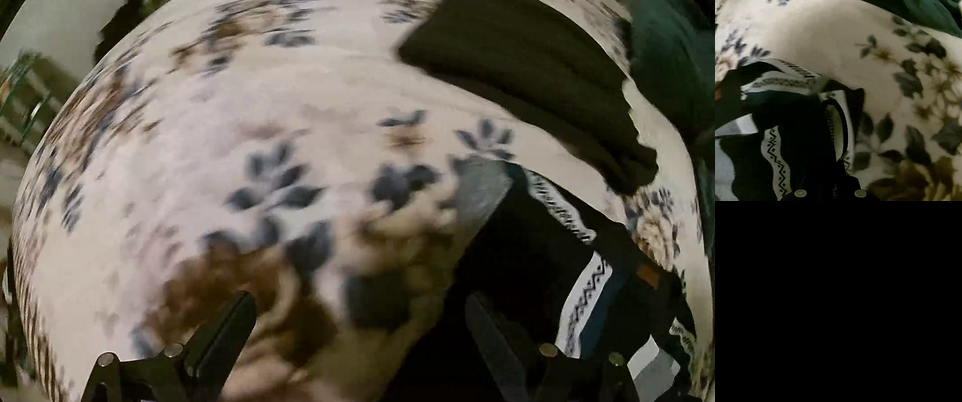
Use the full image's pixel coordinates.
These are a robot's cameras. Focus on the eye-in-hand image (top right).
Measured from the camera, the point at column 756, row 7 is 0.262m away.
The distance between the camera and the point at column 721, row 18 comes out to 0.299m.
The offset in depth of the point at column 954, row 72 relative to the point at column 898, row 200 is 0.020m.
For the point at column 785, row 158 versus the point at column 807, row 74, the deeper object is the point at column 807, row 74.
